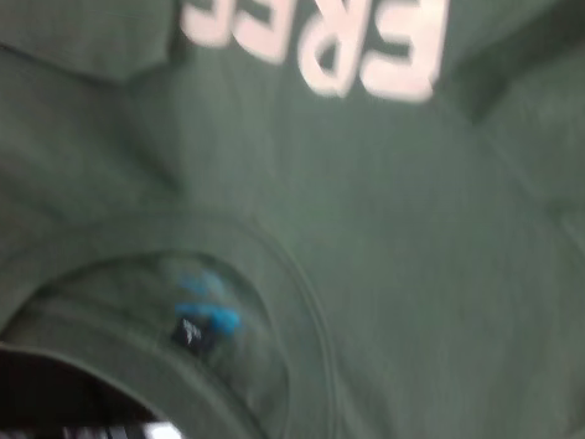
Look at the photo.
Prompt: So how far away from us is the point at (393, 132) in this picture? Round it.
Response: I'd say 27 centimetres.

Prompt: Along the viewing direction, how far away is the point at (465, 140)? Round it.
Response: 25 centimetres.

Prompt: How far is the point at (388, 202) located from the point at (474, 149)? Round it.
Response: 4 centimetres or so.

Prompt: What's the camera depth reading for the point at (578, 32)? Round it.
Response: About 22 centimetres.

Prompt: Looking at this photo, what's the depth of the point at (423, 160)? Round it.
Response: Maybe 27 centimetres.

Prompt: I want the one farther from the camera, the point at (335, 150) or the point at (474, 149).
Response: The point at (335, 150) is the more distant one.

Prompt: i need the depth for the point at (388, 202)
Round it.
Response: Roughly 28 centimetres.

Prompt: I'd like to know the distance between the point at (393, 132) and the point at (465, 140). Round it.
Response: Somewhere around 3 centimetres.

